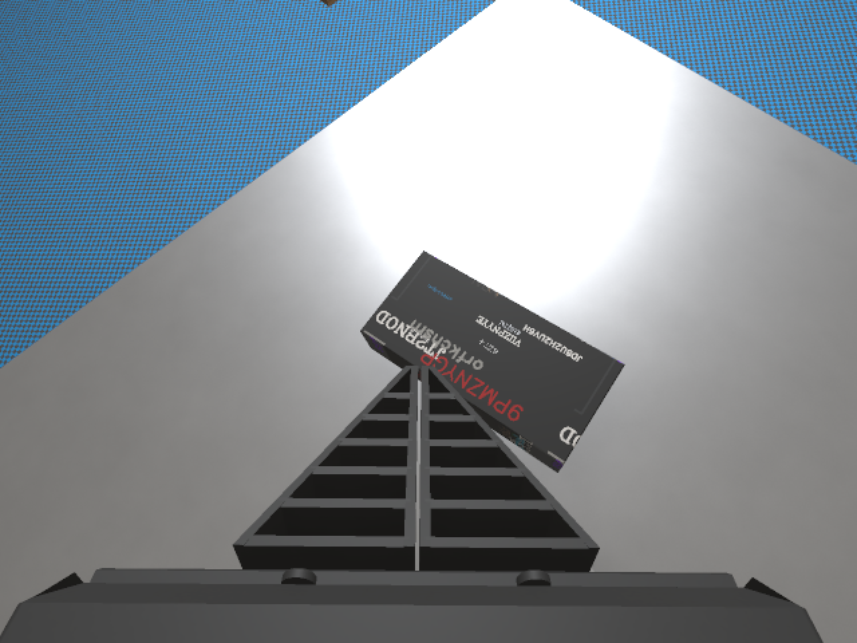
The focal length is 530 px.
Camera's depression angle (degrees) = 66
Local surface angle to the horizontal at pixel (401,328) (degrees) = 0
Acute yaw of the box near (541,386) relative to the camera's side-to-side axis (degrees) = 36
